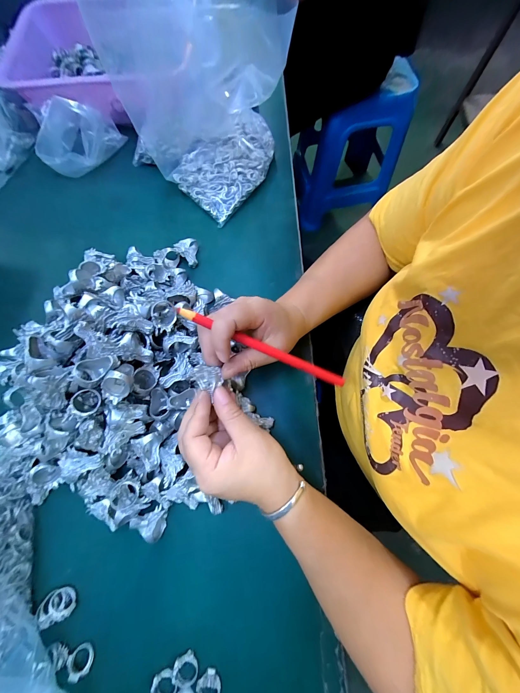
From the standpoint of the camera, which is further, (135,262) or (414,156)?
(414,156)

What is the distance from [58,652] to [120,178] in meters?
0.607

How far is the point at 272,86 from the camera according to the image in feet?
0.929

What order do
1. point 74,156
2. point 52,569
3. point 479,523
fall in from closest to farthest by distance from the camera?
point 479,523 → point 52,569 → point 74,156

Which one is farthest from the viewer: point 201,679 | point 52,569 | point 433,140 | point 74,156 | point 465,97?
point 433,140

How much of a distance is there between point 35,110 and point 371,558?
2.466ft

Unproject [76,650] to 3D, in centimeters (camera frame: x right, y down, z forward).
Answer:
(-17.5, 29.1, 24.2)

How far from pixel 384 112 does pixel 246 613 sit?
119.0 cm

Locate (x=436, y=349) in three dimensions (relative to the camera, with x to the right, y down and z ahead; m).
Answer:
(0.135, 0.002, 0.194)

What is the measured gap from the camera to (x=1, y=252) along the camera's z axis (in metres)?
0.400

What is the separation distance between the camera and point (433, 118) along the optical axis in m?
1.104

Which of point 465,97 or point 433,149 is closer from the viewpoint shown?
point 465,97

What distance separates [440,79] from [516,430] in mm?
1570

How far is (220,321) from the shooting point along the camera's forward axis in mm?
207

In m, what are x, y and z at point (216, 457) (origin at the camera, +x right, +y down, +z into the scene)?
(-0.035, 0.089, 0.204)

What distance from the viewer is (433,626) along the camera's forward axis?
17.2cm

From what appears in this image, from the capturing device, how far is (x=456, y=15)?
36.28 inches

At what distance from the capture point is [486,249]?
158 mm

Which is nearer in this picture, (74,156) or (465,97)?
(74,156)

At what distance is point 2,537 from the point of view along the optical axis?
0.796ft

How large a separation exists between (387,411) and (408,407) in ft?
0.059

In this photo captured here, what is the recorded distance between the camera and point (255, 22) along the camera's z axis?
9.38 inches

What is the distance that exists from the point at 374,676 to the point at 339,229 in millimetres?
1304
